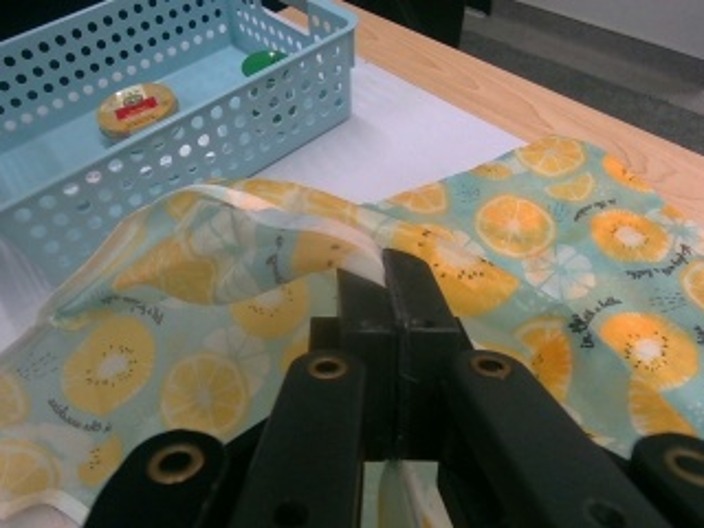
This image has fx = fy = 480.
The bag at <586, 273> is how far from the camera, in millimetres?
293 millimetres
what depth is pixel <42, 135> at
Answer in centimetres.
43.4 centimetres
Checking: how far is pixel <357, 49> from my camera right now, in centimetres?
52.2 centimetres
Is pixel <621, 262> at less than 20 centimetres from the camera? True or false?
false
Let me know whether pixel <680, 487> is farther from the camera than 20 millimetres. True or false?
true
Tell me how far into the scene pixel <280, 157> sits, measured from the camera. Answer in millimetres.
386 millimetres
